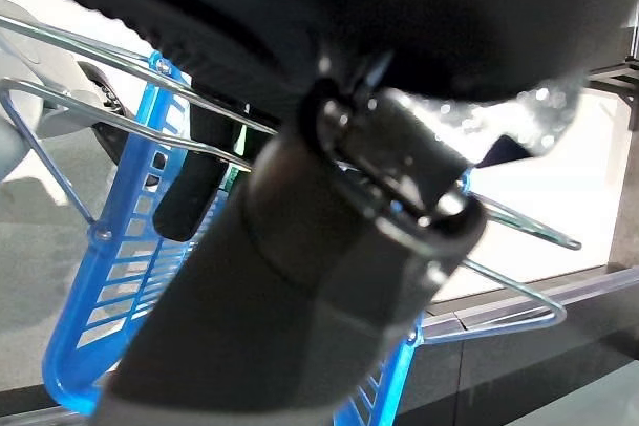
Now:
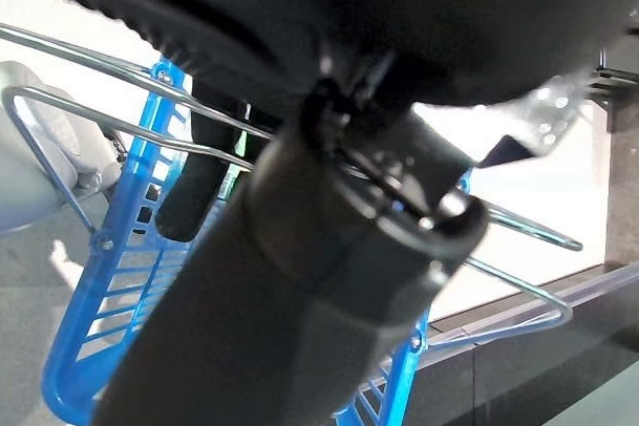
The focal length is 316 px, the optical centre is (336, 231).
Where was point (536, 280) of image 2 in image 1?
[535, 276]
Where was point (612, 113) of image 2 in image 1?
[636, 110]
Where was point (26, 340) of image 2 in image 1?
[18, 283]
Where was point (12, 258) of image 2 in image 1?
[6, 200]
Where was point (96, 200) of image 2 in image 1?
[93, 149]
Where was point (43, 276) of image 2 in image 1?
[37, 221]
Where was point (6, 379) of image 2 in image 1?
out of view
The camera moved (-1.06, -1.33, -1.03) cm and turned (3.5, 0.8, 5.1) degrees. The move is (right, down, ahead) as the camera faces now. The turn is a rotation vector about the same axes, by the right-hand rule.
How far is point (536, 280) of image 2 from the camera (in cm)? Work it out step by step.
In image 1: (535, 276)
Lens distortion: small
Without the rotation = (535, 276) rotated by (-3.5, -0.8, -5.1) degrees = (535, 278)
Disparity in y = 278 − 280 = -2 px, too small to triangulate
Depth by eye ≈ 93.9 cm
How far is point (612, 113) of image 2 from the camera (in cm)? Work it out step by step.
In image 1: (636, 110)
Lens distortion: small
Without the rotation = (636, 110) rotated by (-3.5, -0.8, -5.1) degrees = (610, 108)
Disparity in y = 108 − 113 = -5 px, too small to triangulate
Depth by eye ≈ 103.5 cm
